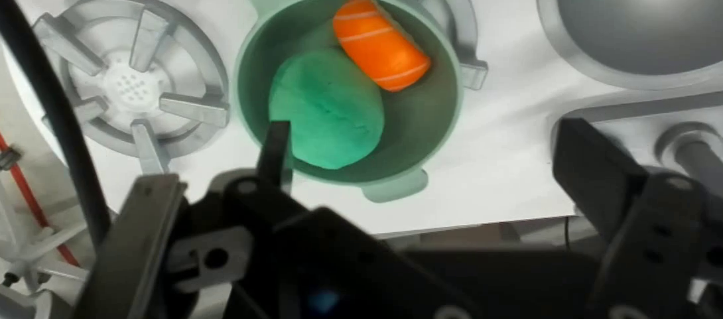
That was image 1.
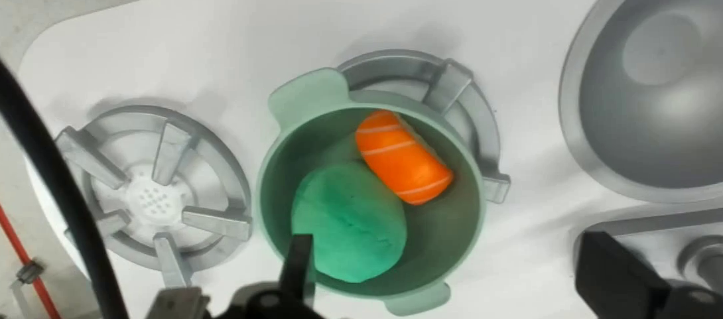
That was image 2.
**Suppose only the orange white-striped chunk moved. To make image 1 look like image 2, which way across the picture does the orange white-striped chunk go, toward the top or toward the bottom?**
Toward the bottom

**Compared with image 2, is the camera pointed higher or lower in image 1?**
Lower

